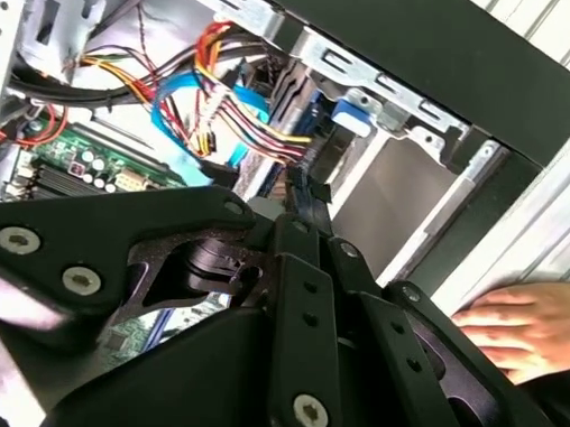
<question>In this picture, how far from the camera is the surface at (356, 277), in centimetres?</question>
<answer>Close to 12.0 centimetres.</answer>
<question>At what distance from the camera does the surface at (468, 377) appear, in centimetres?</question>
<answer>It's roughly 10.1 centimetres from the lens.</answer>
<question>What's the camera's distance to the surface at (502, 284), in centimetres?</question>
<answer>Roughly 45.2 centimetres.</answer>
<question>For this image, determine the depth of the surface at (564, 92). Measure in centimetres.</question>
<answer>Roughly 18.6 centimetres.</answer>
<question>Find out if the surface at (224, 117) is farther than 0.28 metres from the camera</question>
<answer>No</answer>
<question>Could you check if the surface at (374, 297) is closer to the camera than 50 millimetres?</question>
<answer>No</answer>
